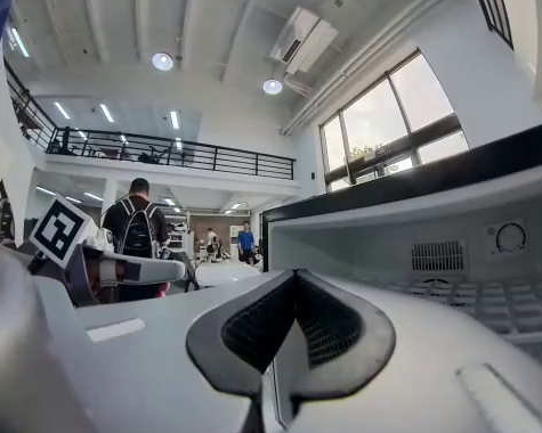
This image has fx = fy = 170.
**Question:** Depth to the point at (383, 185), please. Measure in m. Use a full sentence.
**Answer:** The point at (383, 185) appears at a camera distance of 0.11 m.

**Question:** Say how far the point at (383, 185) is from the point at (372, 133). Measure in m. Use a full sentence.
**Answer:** The estimated distance from the point at (372, 133) to the point at (383, 185) is 3.92 m.

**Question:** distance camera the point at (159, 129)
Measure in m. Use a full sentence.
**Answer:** Looking through the camera, the point at (159, 129) is about 4.41 m away.

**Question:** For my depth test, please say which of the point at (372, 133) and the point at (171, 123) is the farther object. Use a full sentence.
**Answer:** Out of the point at (372, 133) and the point at (171, 123), the one further from the camera is the point at (171, 123).

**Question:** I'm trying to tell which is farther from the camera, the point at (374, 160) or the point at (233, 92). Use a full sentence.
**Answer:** Between the point at (374, 160) and the point at (233, 92), the greater distance from the camera belongs to the point at (233, 92).

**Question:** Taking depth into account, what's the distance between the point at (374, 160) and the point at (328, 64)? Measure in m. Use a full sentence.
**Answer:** In the real scene, the point at (374, 160) and the point at (328, 64) are separated by 2.84 m, point to point.

